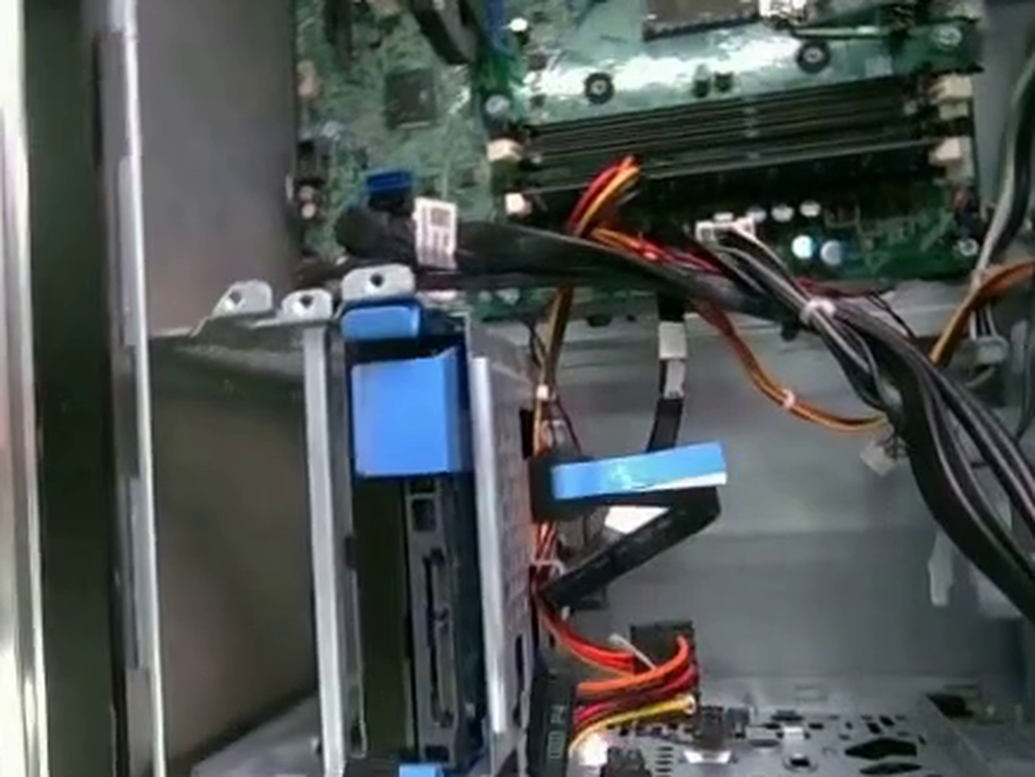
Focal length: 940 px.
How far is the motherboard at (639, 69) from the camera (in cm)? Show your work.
True size ≈ 24.4 cm
Edge pixels: (298, 69), (974, 69)
Apparent size = 974 - 298 = 676 px
Distance = focal length * true size / apparent size = 940 * 24.4 / 676 = 33.9 cm
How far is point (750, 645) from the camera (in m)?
0.34
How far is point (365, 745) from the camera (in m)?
0.22
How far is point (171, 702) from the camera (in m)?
0.25
